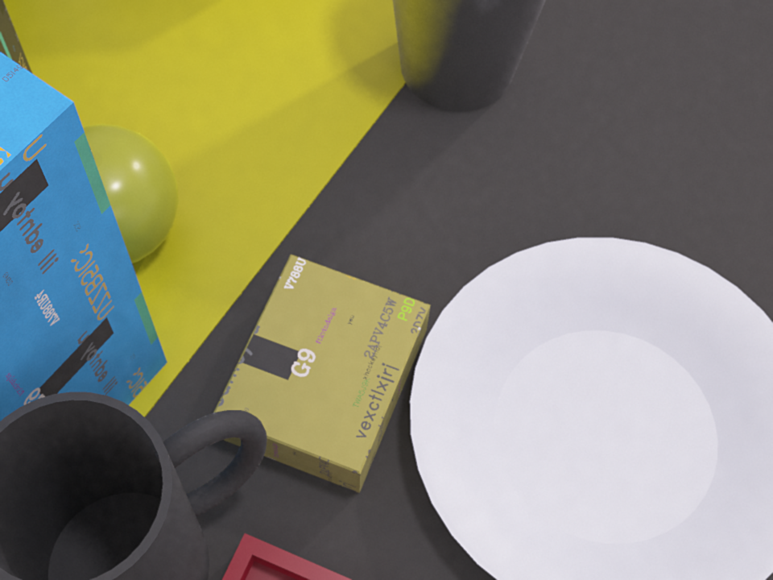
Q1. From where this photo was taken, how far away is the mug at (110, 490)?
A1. 47.1 centimetres or so.

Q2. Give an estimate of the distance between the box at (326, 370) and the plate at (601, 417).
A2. Straight line: 12.3 centimetres.

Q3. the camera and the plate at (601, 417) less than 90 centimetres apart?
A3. yes

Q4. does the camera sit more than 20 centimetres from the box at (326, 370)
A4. yes

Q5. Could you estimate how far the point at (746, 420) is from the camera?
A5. Maybe 49.5 centimetres.

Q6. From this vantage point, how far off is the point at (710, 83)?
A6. The point at (710, 83) sits about 58.7 centimetres away.

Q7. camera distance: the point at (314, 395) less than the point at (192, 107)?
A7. yes

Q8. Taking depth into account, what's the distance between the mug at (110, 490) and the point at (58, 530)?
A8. 2.6 centimetres or so.

